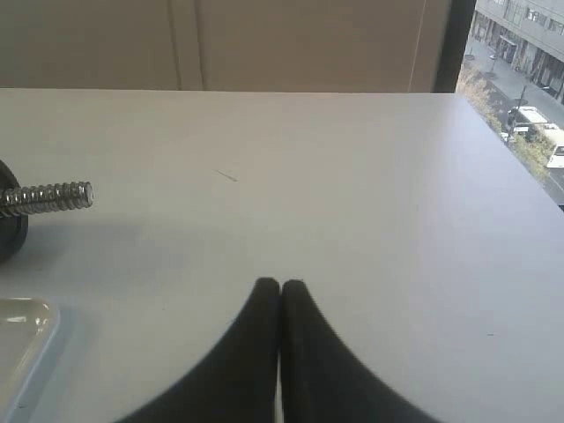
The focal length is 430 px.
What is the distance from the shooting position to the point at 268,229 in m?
0.407

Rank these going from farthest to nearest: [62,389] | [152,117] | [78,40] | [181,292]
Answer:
1. [78,40]
2. [152,117]
3. [181,292]
4. [62,389]

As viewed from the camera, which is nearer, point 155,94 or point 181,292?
point 181,292

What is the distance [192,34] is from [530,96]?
160.1 cm

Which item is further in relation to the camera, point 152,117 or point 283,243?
point 152,117

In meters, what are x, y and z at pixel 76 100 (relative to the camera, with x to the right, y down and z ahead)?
(-0.330, -0.150, 0.708)

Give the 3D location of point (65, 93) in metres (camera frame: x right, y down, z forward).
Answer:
(-0.360, -0.166, 0.734)

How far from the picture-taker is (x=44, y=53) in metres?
0.816

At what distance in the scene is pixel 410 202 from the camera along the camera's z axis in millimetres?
434

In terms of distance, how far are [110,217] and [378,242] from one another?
10.29 inches

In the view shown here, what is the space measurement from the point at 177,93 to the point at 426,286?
20.45 inches

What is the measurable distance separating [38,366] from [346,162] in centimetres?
35.4

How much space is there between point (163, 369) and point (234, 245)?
0.128 m

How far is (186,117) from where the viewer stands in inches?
24.91

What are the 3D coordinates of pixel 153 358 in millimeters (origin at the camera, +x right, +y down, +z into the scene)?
(-86, 112, 296)

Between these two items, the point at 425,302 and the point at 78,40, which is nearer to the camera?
the point at 425,302

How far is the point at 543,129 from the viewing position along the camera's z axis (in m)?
1.787

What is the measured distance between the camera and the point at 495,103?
1.955 metres

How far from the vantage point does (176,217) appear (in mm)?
430

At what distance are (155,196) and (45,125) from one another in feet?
0.934

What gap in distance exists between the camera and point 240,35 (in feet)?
2.649

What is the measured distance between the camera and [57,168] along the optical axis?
52.5 cm

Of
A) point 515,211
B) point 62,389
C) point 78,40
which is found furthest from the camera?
point 78,40
